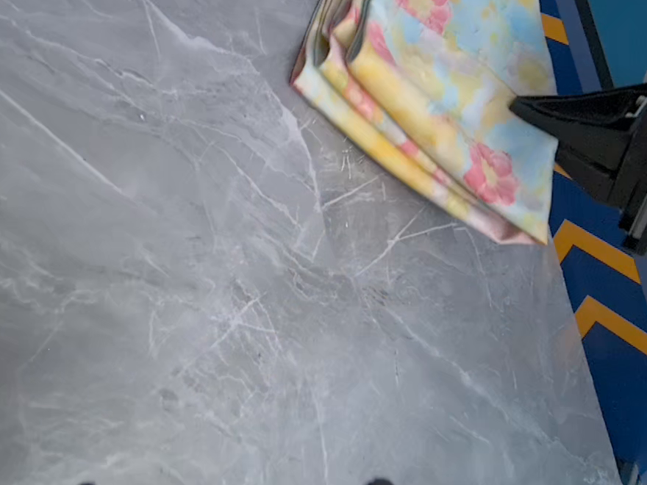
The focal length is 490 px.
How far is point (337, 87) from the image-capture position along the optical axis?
0.882 feet

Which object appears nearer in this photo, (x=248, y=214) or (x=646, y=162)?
(x=248, y=214)

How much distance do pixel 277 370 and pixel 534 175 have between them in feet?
0.759

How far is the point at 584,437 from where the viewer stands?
1.663ft

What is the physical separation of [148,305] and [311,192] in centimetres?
11.1

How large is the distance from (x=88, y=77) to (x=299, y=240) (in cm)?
11.7

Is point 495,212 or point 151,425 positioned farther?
point 495,212

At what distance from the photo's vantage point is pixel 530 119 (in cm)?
34.9

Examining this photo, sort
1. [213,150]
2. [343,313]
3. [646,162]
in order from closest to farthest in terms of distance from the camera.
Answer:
[213,150] → [343,313] → [646,162]

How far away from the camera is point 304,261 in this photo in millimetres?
239

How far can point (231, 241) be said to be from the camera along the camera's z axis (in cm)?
20.4

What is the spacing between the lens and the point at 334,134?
0.280 m

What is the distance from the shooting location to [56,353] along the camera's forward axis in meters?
0.139

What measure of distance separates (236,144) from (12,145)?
9.7 centimetres

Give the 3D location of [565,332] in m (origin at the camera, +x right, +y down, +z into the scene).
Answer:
(0.224, 0.080, 0.524)

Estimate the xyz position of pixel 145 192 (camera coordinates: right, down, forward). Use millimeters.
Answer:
(-67, -18, 174)

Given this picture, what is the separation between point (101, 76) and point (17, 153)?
44 millimetres

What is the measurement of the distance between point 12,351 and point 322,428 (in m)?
0.139

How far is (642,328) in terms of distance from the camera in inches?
23.38

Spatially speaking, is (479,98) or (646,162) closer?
(646,162)

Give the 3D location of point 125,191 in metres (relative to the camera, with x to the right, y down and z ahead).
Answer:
(-0.072, -0.017, 0.168)

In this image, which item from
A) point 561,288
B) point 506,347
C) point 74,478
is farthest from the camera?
point 561,288

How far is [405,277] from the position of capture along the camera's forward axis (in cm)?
31.0
